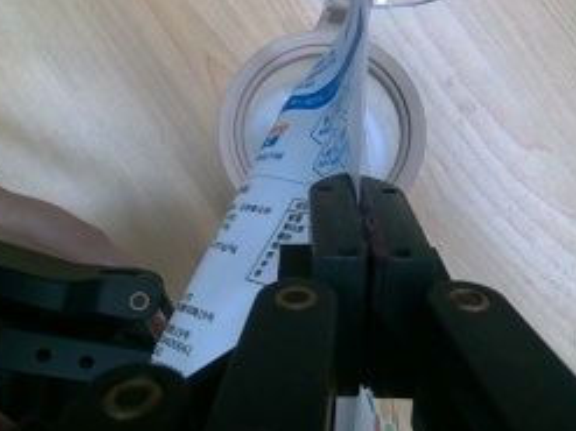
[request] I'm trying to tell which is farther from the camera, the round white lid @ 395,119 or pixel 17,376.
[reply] The round white lid @ 395,119
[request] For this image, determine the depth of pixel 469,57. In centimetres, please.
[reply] 28.1 centimetres
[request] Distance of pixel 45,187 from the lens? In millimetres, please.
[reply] 286 millimetres
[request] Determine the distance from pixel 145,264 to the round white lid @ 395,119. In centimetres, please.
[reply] 16.4 centimetres
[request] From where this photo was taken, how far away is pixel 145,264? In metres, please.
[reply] 0.285 metres
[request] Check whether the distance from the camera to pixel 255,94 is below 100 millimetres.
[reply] No
